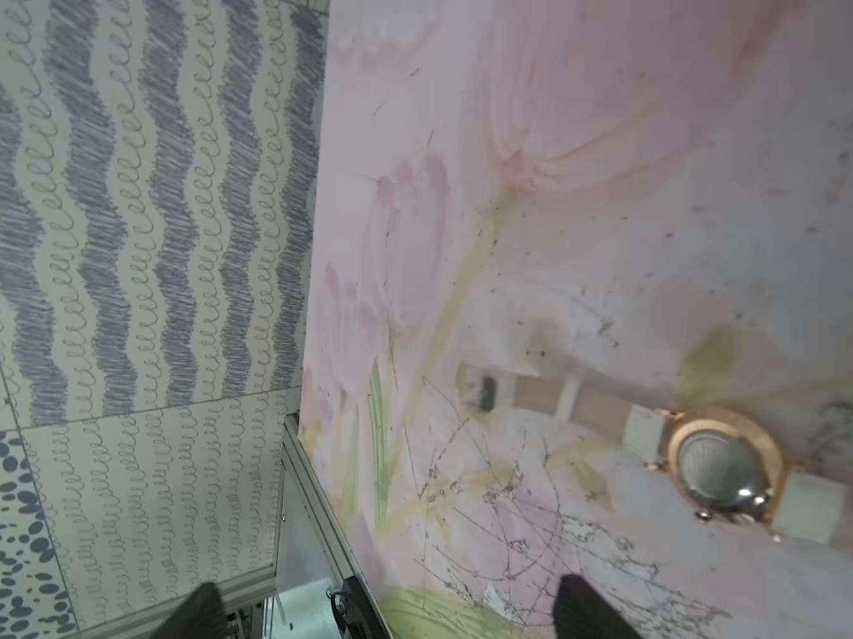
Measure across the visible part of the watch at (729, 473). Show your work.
Actual size ≈ 3.3 cm
Opposite edges: (708, 521), (754, 420)
Apparent size = √((754 - 708)² + (521 - 420)²) = 111 px
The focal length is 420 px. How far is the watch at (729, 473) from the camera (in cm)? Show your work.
Distance = focal length × actual size / apparent size = 420 × 3.3 / 111 = 12.5 cm
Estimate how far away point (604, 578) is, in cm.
16.7
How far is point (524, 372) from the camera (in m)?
0.191
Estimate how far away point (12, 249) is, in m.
0.326
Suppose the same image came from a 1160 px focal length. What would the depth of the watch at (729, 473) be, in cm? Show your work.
Distance = focal length × actual size / apparent size = 1160 × 3.3 / 111 = 34.5 cm
